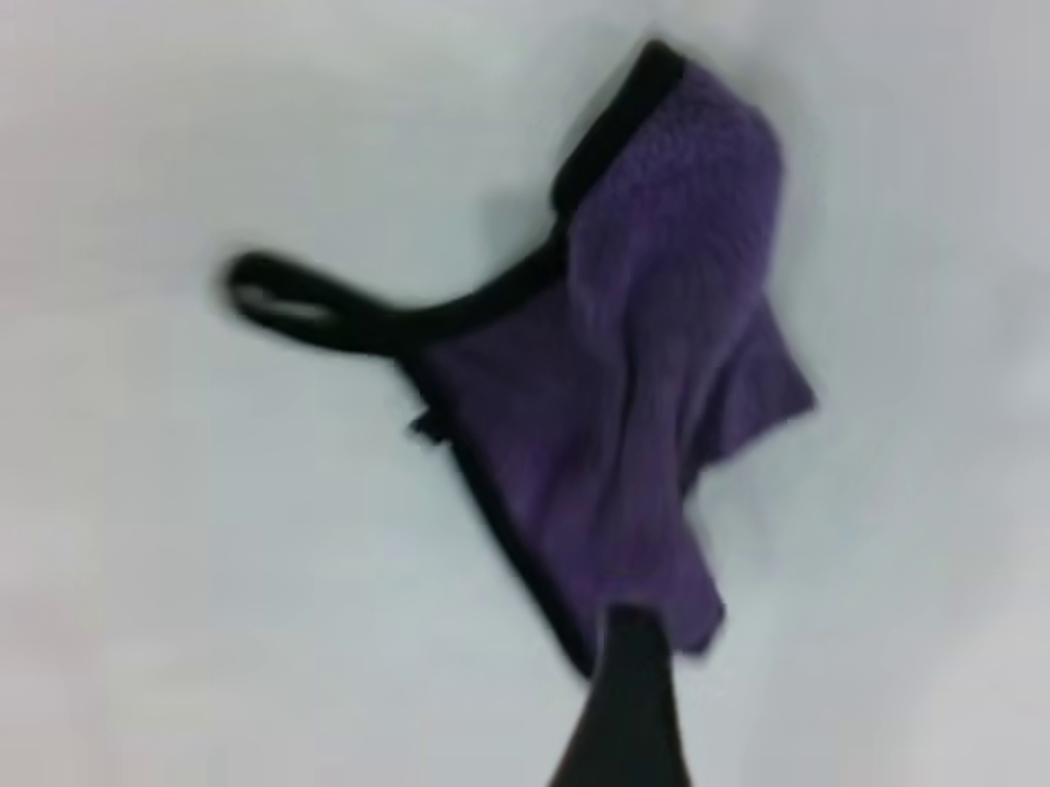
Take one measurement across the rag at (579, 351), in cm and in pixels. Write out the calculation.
Real size ≈ 11.2 cm
Opposite edges: (460, 465), (780, 161)
Apparent size = √((780 − 460)² + (465 − 161)²) = 441 px
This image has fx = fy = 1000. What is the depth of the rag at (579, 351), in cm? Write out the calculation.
Depth = focal length × real size ÷ apparent size = 1000 × 11.2 ÷ 441 = 25.4 cm
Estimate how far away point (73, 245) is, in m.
0.256
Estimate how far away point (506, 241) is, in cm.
25.1
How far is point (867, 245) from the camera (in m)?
0.250
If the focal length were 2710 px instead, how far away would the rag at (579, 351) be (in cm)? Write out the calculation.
Depth = focal length × real size ÷ apparent size = 2710 × 11.2 ÷ 441 = 68.8 cm
